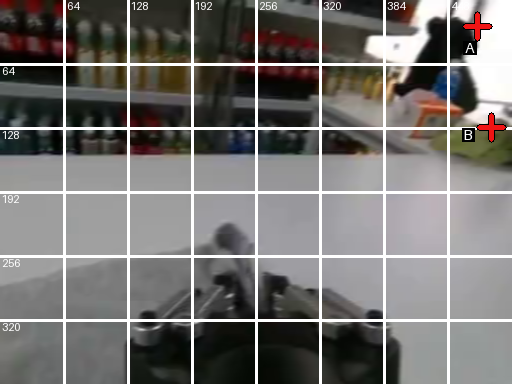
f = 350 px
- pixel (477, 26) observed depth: 2525mm.
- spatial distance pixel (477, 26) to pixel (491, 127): 2132mm.
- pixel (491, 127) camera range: 897mm.
